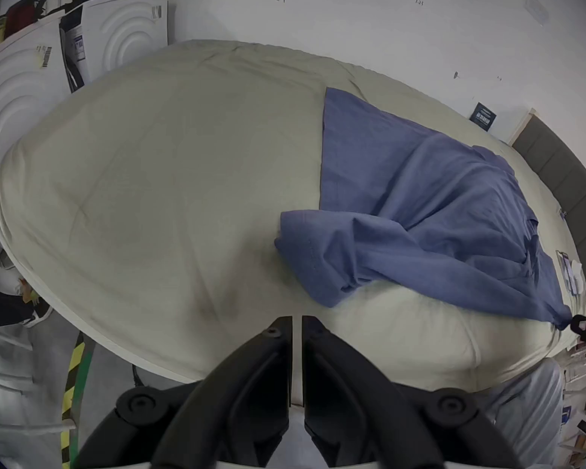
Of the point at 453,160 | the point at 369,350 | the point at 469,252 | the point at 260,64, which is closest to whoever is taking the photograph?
the point at 369,350

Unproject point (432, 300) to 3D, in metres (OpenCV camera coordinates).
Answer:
(0.150, 0.073, 0.194)

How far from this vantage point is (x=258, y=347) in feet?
0.257

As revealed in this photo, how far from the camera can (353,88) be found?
0.466 m

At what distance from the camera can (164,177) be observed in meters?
0.210

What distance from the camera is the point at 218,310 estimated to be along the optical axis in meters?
0.159

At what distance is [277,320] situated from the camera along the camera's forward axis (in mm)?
104

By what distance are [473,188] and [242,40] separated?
1.234 metres

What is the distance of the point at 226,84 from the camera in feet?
1.166

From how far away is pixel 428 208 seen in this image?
0.251 metres

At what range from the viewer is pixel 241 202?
0.682 feet

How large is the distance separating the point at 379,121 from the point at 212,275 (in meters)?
0.394

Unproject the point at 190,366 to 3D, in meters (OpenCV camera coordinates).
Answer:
(-0.080, 0.103, 0.134)

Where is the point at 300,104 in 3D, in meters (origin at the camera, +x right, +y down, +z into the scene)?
(0.013, -0.236, 0.343)

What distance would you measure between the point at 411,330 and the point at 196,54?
0.898m

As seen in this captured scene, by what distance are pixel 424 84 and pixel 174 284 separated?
132.7cm

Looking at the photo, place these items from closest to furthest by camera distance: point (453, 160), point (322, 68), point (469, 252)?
point (469, 252)
point (453, 160)
point (322, 68)

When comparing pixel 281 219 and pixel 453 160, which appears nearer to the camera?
pixel 281 219

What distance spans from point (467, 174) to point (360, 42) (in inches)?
36.20

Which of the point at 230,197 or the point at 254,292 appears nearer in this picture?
the point at 254,292

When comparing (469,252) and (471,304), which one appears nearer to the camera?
(471,304)

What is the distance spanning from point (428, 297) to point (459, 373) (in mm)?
103

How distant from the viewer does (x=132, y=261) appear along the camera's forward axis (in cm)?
16.1
